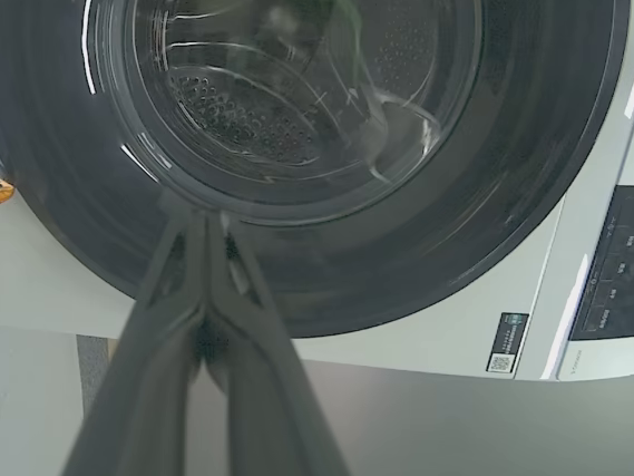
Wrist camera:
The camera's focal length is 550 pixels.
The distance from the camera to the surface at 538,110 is 43cm.
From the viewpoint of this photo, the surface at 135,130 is 45cm away.
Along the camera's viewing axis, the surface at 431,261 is 47cm out.
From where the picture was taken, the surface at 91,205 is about 44cm away.
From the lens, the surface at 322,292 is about 48cm away.
